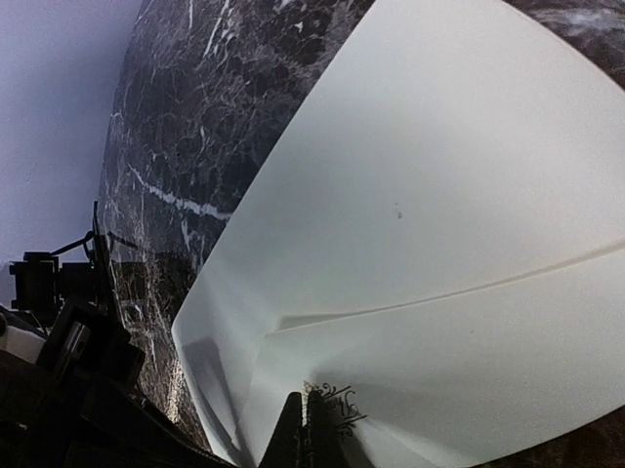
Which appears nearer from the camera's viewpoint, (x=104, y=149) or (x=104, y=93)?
(x=104, y=93)

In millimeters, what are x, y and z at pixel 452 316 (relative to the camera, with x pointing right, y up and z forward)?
(32, -18, 66)

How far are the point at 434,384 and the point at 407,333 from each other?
0.045 ft

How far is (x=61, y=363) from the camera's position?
10.5 centimetres

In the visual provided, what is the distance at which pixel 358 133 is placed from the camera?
87 millimetres

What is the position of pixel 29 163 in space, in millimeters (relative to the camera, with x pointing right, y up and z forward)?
(-507, 132, 467)

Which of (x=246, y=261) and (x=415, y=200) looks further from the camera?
(x=246, y=261)

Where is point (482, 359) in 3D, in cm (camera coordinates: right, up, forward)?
(3.7, -2.6, 5.9)

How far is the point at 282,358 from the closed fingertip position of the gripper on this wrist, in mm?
20

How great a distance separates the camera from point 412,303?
73 millimetres

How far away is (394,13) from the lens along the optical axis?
0.249 feet

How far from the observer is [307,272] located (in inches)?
4.02

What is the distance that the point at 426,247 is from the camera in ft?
0.235

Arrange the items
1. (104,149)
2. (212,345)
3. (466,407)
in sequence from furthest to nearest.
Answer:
(104,149) → (212,345) → (466,407)

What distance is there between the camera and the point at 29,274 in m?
0.347

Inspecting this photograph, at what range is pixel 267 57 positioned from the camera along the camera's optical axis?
0.401ft

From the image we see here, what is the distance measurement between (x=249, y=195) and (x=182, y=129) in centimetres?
9.7

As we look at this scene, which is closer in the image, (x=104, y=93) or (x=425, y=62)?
(x=425, y=62)

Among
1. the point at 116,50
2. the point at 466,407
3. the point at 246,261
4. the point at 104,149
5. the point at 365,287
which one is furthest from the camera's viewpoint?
the point at 104,149

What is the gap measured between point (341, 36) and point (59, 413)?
0.166 metres

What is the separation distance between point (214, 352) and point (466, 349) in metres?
0.120

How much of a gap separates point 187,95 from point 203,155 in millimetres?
58

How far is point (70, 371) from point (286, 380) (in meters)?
0.088

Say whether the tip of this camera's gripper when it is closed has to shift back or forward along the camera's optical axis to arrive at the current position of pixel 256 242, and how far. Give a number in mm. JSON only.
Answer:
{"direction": "forward", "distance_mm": 30}

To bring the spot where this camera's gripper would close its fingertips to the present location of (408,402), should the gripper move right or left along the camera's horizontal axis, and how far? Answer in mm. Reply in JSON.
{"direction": "right", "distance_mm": 25}

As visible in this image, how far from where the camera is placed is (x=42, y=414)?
0.085 m

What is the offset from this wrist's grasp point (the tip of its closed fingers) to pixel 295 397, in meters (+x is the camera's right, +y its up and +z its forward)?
(-0.003, 0.007, -0.008)
